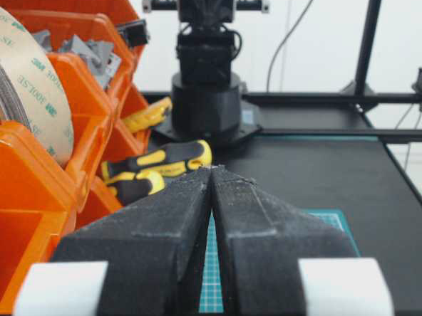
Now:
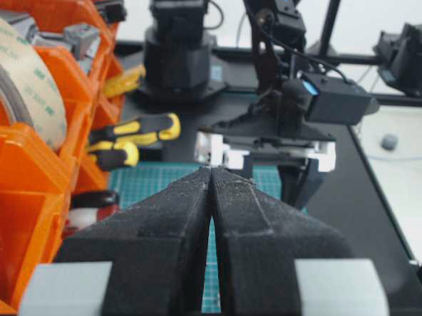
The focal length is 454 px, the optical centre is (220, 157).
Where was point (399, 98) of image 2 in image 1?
out of view
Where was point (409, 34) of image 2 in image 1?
out of view
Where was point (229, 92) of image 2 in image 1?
[263, 135]
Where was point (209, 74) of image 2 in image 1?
[240, 118]
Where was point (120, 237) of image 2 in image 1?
on the gripper
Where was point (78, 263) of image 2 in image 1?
on the gripper
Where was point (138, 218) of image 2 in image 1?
on the gripper
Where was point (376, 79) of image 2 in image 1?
[419, 117]
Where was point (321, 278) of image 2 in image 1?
on the gripper
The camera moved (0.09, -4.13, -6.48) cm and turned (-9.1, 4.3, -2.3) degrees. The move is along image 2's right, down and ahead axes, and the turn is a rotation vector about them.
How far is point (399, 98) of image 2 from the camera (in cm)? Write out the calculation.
In image 1: out of view, so can't triangulate
Depth ≈ 87.4 cm
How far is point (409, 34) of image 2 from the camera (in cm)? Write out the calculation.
In image 1: out of view, so can't triangulate
Depth ≈ 84.4 cm
